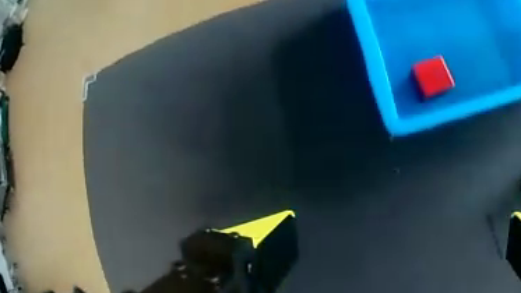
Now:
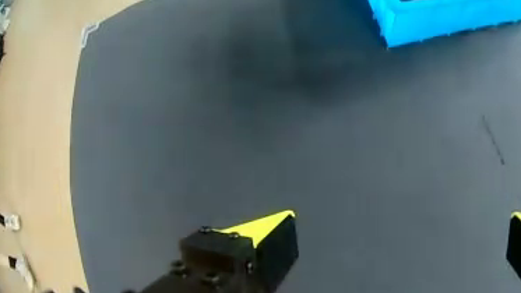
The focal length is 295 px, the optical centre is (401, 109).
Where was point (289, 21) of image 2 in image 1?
[286, 98]
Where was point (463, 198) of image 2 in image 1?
[454, 292]
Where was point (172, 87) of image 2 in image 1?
[175, 164]
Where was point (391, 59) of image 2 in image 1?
[395, 150]
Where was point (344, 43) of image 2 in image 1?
[344, 130]
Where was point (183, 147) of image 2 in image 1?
[194, 227]
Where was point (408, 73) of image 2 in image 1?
[412, 167]
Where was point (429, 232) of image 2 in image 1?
out of view
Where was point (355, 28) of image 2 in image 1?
[357, 109]
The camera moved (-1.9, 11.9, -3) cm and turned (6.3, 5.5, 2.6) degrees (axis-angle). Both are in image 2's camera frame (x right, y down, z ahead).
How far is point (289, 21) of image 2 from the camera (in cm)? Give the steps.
Match in image 1: (286, 98)
Lens distortion: too large to triangulate
Estimated depth ≈ 29.2 cm
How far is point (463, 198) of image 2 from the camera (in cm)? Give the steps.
Match in image 1: (454, 292)
Lens distortion: too large to triangulate
Estimated depth ≈ 25.4 cm
